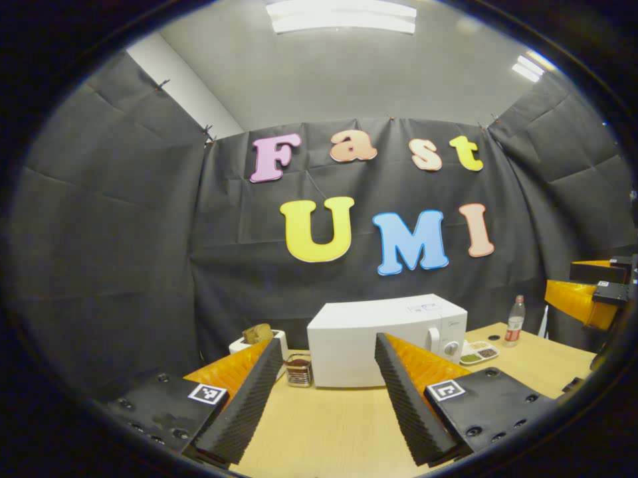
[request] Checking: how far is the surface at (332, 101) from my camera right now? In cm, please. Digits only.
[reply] 205.5
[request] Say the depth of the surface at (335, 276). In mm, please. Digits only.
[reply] 965
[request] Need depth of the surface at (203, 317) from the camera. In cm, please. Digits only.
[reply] 88.5
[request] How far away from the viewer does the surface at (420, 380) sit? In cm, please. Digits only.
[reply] 7.5
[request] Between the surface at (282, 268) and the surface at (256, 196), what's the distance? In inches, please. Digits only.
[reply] 17.8
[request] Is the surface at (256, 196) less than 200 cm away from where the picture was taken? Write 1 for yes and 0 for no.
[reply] 1
